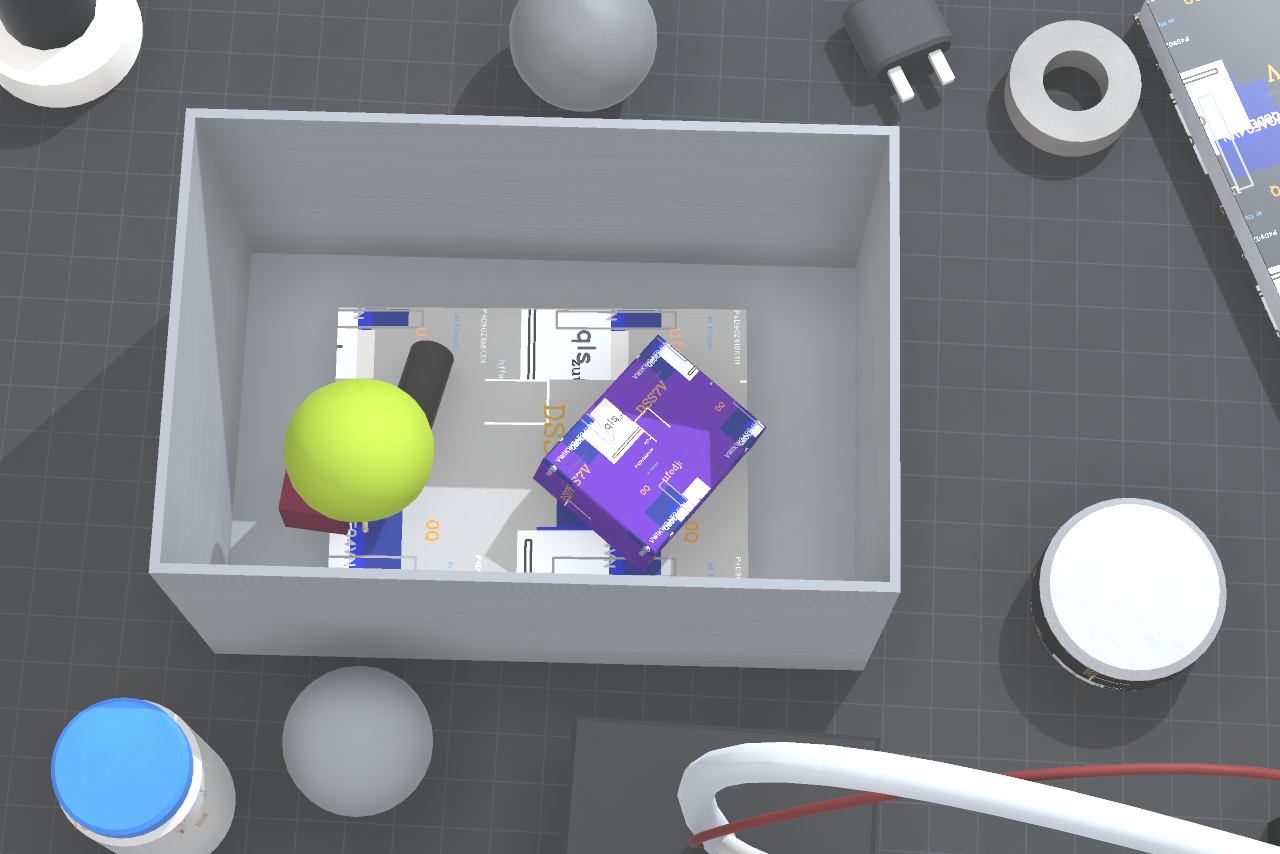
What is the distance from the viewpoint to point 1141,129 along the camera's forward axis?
1.258 metres

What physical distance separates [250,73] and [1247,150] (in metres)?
0.487

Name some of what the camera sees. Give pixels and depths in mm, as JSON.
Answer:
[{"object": "box", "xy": [648, 452], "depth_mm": 1155}]

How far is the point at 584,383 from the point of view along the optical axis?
1199mm

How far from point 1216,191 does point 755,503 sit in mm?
276

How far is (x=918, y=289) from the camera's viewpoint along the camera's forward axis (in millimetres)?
1235

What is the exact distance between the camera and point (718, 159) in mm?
1105

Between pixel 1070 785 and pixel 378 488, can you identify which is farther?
pixel 1070 785

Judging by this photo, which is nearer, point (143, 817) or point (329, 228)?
point (143, 817)

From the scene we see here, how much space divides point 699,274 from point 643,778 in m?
0.296

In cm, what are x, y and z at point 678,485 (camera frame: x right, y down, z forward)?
(1.7, 2.6, 115.3)

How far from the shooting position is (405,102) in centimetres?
126.1

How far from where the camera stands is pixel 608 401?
115.9 cm

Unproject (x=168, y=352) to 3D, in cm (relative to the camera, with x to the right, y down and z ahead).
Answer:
(-19.3, -3.0, 104.7)

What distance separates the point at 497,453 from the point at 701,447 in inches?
3.88

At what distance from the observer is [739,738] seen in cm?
103.7

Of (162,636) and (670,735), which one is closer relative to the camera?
(670,735)

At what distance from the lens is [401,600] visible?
106.0 centimetres
